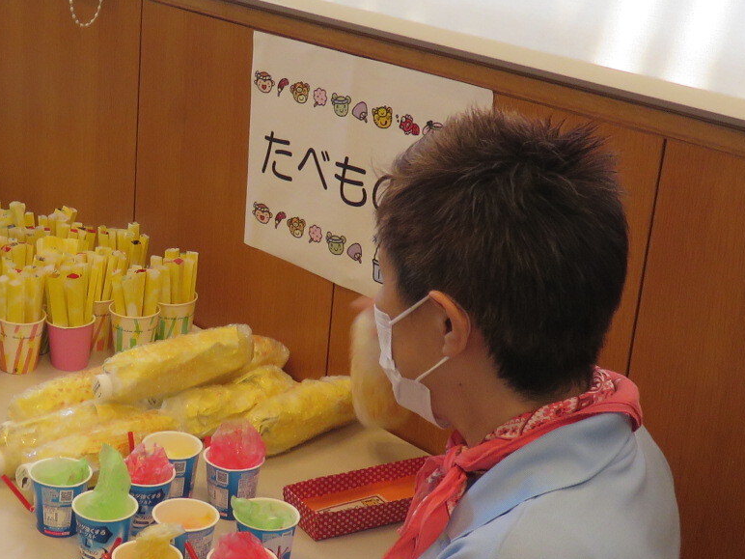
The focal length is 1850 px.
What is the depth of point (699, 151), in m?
1.745
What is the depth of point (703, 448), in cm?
181.7
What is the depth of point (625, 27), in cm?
178.3
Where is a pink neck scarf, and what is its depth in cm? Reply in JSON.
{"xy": [482, 459], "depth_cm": 148.8}
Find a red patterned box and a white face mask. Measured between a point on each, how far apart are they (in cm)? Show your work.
Red patterned box: pixel (355, 498), depth ≈ 194.0 cm
White face mask: pixel (395, 376), depth ≈ 155.1 cm
Offset in the image plane ≈ 14.9 cm
Depth offset = 194.0 − 155.1 = 38.9 cm
Distance = √(offset in the image plane² + depth offset²) = √(14.9² + 38.9²) = 41.7 cm
